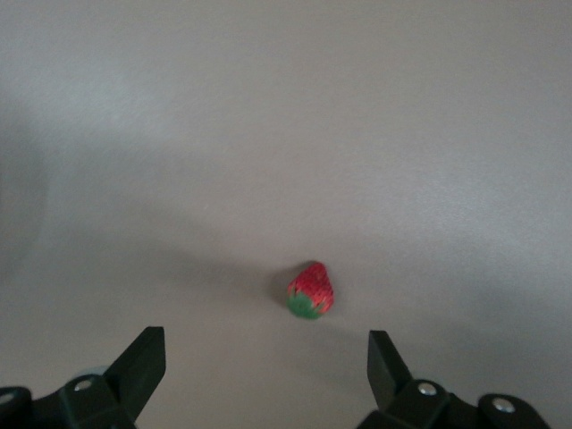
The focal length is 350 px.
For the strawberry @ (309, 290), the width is 32 mm.
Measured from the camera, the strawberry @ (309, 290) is 217 mm away.
